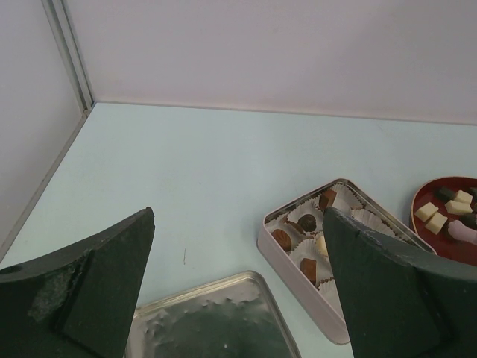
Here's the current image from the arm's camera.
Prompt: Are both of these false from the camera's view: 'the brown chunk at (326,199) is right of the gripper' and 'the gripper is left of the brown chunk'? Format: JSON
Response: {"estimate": "no"}

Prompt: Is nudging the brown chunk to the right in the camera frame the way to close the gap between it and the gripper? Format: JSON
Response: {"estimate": "no"}

